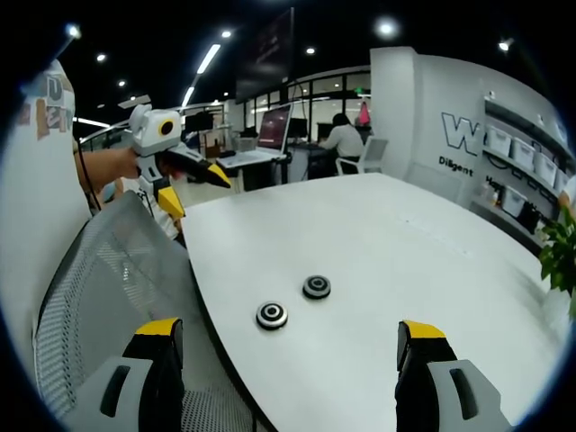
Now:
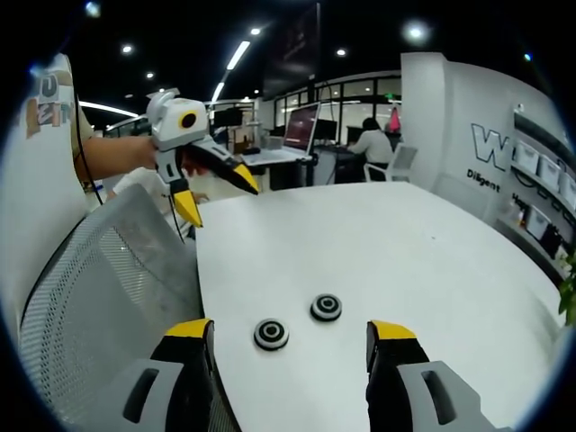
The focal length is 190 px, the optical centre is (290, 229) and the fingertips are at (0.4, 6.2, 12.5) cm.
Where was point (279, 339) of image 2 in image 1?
[279, 318]
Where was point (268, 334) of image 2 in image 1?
[269, 314]
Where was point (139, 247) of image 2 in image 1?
[135, 252]
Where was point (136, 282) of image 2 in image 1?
[136, 285]
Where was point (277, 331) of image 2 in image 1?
[277, 311]
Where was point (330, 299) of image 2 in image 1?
[319, 279]
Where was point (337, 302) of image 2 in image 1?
[326, 282]
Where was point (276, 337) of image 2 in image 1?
[277, 317]
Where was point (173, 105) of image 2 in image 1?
[153, 115]
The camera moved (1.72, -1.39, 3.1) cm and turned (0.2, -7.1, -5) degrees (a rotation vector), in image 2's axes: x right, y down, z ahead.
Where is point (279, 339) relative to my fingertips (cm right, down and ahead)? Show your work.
Match in image 1: (279, 318)
Lens distortion: too large to triangulate
Estimated depth ≈ 19.8 cm
Right of the camera ≈ -1.3 cm
Down from the camera ≈ 13.0 cm
Offset = (right, down, depth) - fingertips = (-1.3, 13.0, 19.8) - (0.4, 6.2, 12.5) = (-1.7, 6.8, 7.3) cm
If I closed now, would that point be between the fingertips? no
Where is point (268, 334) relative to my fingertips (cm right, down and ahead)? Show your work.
Match in image 1: (269, 314)
Lens distortion: too large to triangulate
Estimated depth ≈ 20.1 cm
Right of the camera ≈ -2.6 cm
Down from the camera ≈ 12.5 cm
Offset = (right, down, depth) - fingertips = (-2.6, 12.5, 20.1) - (0.4, 6.2, 12.5) = (-3.0, 6.3, 7.6) cm
If I closed now, would that point be between the fingertips? no
